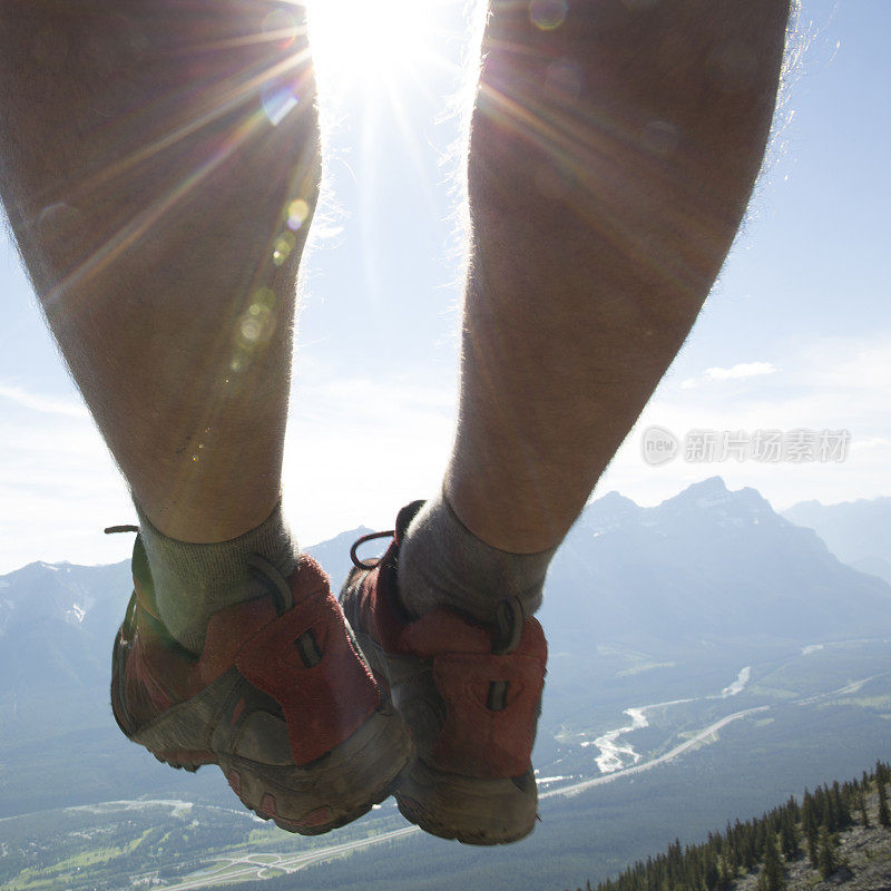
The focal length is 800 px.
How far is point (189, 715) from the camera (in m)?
0.479
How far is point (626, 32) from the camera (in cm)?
29.0
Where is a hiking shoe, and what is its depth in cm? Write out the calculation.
Position in the image: (454, 702)
Endpoints: (388, 535), (511, 839)
Span in pixels = sqrt((511 - 388)^2 + (839 - 535)^2) = 328 px
True span ≈ 19.7 cm
Distance from the camera = focal length * true span / span in pixels = 800 * 19.7 / 328 = 48.0 cm
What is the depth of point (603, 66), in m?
0.294
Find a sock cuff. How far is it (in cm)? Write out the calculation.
Position in the image: (221, 550)
Endpoints: (146, 551), (296, 548)
Span in pixels = sqrt((296 - 146)^2 + (551 - 548)^2) = 150 px
True span ≈ 8.1 cm
Distance from the camera = focal length * true span / span in pixels = 800 * 8.1 / 150 = 43.2 cm
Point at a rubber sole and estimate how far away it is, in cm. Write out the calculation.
Position in the image: (320, 779)
Endpoints: (157, 759), (409, 759)
Span in pixels = 409 - 157 = 252 px
True span ≈ 14.1 cm
Distance from the camera = focal length * true span / span in pixels = 800 * 14.1 / 252 = 44.8 cm
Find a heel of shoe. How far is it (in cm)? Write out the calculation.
Position in the image: (468, 804)
Endpoints: (395, 794), (536, 814)
Span in pixels = sqrt((536 - 395)^2 + (814 - 794)^2) = 142 px
True span ≈ 8.3 cm
Distance from the camera = focal length * true span / span in pixels = 800 * 8.3 / 142 = 46.8 cm
